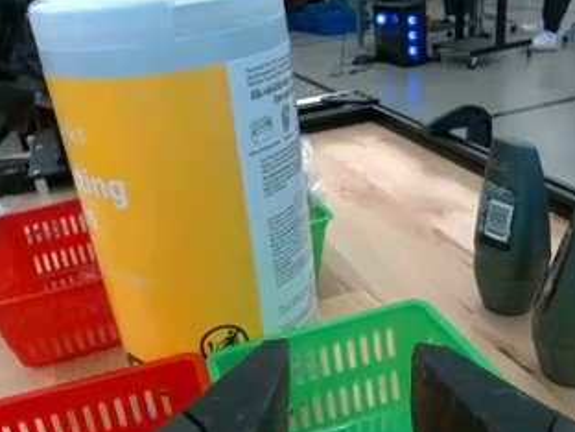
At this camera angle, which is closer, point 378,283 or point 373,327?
point 373,327

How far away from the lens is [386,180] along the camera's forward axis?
23.88 inches

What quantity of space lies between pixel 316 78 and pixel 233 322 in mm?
4591

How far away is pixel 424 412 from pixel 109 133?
0.600ft

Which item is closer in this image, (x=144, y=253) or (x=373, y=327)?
(x=144, y=253)

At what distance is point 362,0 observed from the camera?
4.828 m

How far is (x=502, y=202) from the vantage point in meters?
0.345

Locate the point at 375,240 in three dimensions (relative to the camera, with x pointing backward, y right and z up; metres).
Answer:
(-0.487, 0.072, -0.021)

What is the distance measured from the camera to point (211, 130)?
0.784 feet

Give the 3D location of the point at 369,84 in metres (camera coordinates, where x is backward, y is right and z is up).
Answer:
(-4.729, 0.641, 1.020)

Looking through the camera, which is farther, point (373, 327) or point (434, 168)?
point (434, 168)

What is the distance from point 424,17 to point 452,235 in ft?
15.200

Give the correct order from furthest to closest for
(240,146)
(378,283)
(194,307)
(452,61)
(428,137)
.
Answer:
1. (452,61)
2. (428,137)
3. (378,283)
4. (194,307)
5. (240,146)

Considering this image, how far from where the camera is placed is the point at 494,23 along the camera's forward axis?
17.292 ft

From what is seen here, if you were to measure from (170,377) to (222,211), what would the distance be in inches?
3.26

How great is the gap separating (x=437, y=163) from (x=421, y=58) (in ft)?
15.164

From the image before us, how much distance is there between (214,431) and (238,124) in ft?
0.611

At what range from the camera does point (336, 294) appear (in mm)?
419

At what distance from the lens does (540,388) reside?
309 millimetres

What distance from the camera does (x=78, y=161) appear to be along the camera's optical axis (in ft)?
0.842

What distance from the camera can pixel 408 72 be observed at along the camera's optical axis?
4926mm

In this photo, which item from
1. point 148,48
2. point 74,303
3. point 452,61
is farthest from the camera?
point 452,61

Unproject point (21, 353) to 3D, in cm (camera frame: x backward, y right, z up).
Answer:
(-36.2, -16.4, -8.5)
